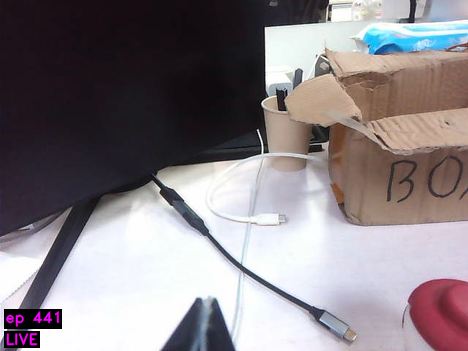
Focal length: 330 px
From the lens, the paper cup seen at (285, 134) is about 44.9 cm away.
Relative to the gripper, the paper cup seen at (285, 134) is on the right.
